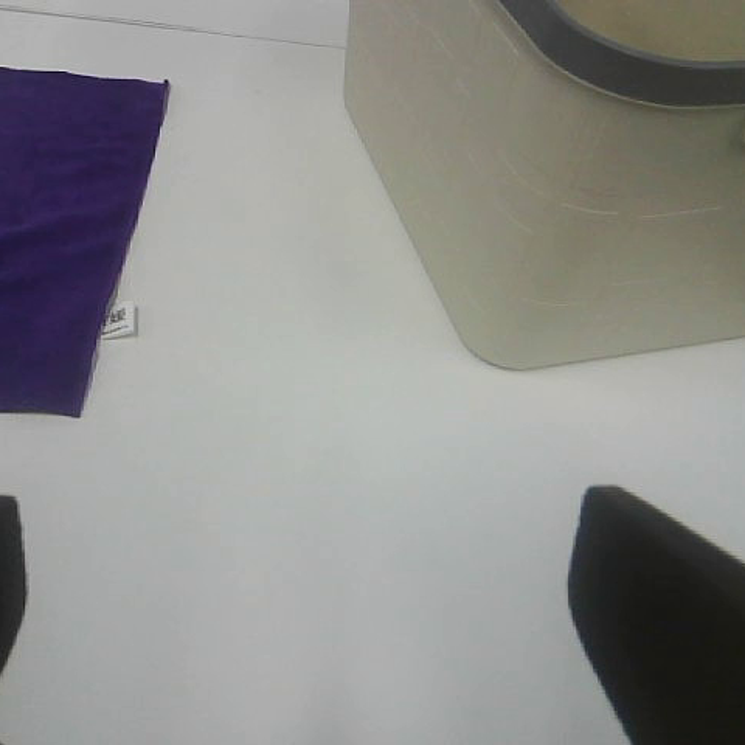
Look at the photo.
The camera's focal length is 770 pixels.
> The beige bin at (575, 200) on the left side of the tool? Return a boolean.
false
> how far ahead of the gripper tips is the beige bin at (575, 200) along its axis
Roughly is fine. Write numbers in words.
twenty-five centimetres
